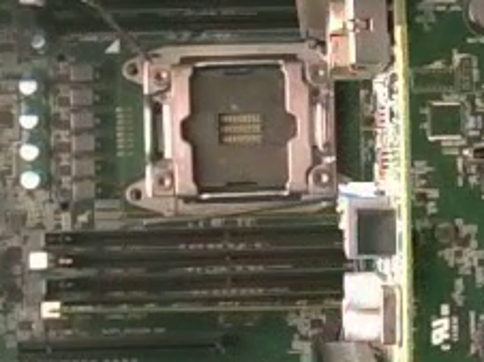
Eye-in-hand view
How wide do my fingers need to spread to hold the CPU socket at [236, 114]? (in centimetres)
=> 8.3
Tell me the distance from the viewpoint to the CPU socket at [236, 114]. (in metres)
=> 0.375
